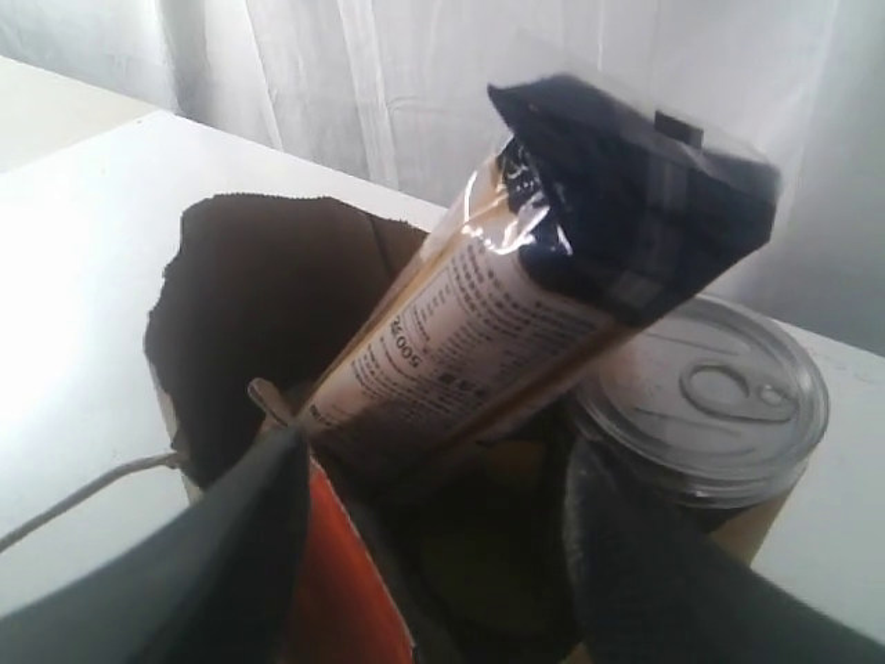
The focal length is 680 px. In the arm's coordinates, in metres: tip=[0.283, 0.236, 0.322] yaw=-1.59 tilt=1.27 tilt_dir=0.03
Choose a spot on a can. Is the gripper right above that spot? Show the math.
Can: at (708, 401)
Going straight down, the gripper lands: below the picture
Offset right in the picture ~ 0.072 m
Offset up in the picture ~ 0.064 m
Picture right, in the arm's axes = (cos(yaw), sin(yaw)) = (cos(-1.59), sin(-1.59)) = (-0.019, -1.000)
Picture up, in the arm's axes = (-sin(yaw), cos(yaw)) = (1.000, -0.019)
Move = offset right * picture right + offset up * picture up = 0.072 * (-0.019, -1.000) + 0.064 * (1.000, -0.019) = (0.063, -0.073) m
Goal = tip + move = (0.283, 0.236) + (0.063, -0.073) = (0.346, 0.163) m
Length of the move = sqrt(0.063**2 + (-0.073)**2) = 0.096 m
Lined up (within 0.02 m)? 0.096 >= 0.02, so no
